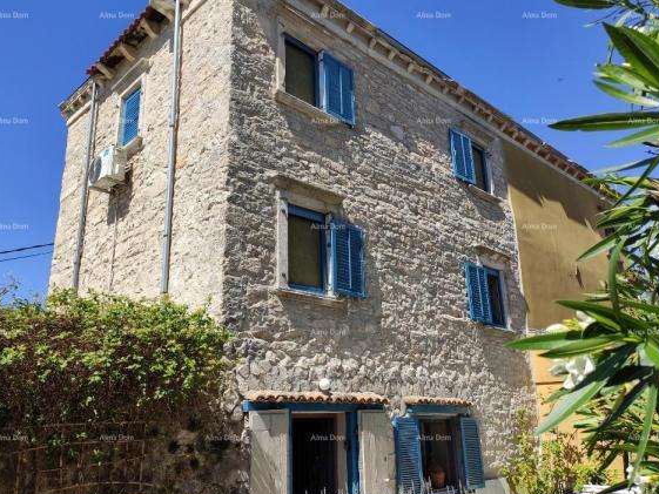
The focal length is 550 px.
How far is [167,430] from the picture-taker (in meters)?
5.95

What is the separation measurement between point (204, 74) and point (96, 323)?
412 cm

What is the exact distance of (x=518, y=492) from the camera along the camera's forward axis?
9499 millimetres

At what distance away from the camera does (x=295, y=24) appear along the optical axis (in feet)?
28.9

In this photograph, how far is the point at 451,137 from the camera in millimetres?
11119

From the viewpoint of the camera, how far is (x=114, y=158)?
29.3ft

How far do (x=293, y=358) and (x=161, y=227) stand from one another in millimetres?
2743

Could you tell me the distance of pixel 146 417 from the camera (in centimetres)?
574

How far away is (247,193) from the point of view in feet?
23.5

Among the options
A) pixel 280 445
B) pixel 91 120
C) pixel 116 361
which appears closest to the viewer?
pixel 116 361

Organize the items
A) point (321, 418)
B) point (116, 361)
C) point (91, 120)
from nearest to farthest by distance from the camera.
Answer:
point (116, 361) < point (321, 418) < point (91, 120)

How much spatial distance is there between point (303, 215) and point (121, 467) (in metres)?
3.89

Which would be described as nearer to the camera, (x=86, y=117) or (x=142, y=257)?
(x=142, y=257)

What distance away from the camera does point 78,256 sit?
32.0 feet

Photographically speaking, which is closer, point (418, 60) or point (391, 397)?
point (391, 397)

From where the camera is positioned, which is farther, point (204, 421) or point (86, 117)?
point (86, 117)

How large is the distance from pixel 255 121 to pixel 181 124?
1.35 metres

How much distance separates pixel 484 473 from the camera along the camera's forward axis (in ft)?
29.9

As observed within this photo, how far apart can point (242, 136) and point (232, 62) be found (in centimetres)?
110

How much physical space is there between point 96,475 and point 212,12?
254 inches

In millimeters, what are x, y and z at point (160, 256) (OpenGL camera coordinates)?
(-2371, -131, -7792)

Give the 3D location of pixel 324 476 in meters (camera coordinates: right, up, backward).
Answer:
(-0.06, -3.08, -7.44)

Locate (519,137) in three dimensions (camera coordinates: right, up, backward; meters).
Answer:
(4.59, 2.64, -13.33)
